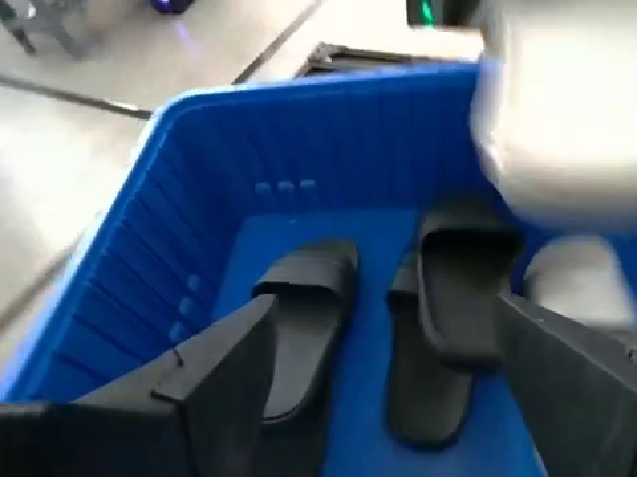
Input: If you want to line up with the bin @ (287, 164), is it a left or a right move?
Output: The bin @ (287, 164)? left.
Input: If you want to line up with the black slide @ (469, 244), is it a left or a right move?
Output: The black slide @ (469, 244)? right.
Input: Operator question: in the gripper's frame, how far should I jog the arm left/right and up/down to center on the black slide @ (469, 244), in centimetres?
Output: Go 9.2 cm to the right and 8.1 cm down.
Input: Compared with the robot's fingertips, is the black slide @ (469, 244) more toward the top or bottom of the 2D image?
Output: The black slide @ (469, 244) is nearer the top of the 2D image than the robot's fingertips.
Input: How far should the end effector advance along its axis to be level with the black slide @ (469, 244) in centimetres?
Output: Approximately 27.2 cm.
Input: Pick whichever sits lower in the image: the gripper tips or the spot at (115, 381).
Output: The spot at (115, 381) is lower in the image.
